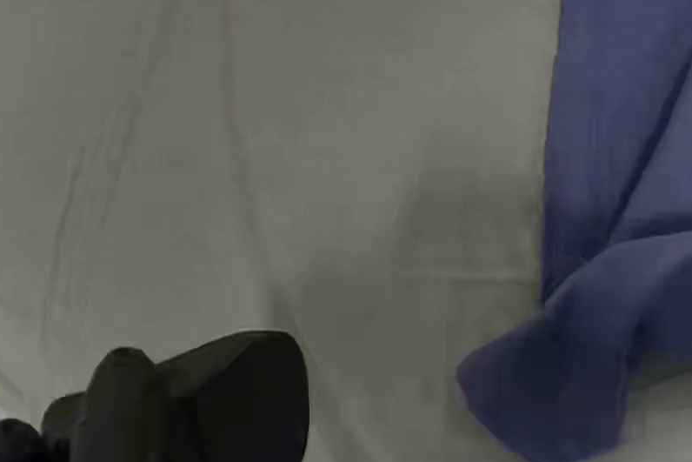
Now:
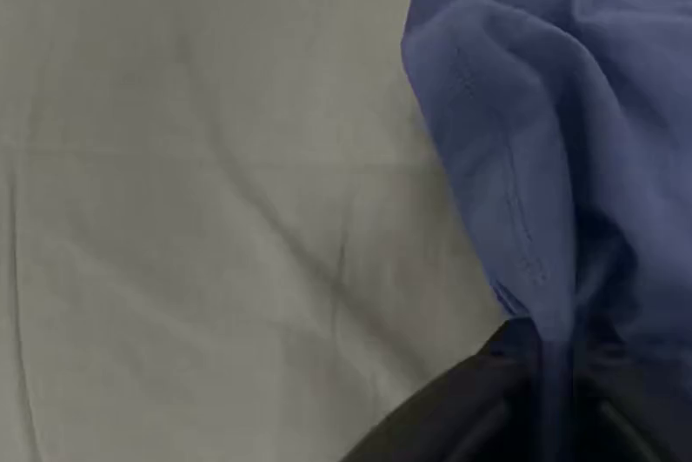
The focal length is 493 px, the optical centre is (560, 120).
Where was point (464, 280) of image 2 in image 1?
[579, 2]
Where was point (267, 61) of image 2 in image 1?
out of view
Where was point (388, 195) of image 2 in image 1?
out of view
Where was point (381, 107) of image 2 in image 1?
out of view
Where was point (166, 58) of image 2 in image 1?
out of view
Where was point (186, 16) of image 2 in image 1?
out of view
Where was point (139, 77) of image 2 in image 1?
out of view
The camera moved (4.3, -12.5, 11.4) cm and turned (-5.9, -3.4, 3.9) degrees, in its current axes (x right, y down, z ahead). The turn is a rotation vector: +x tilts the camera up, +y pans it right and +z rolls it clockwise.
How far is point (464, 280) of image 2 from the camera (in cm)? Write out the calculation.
In image 1: (579, 2)
Lens distortion: too large to triangulate
Depth by eye ≈ 12.0 cm
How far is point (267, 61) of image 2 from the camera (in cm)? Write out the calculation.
In image 1: out of view, so can't triangulate
Depth by eye ≈ 15.1 cm
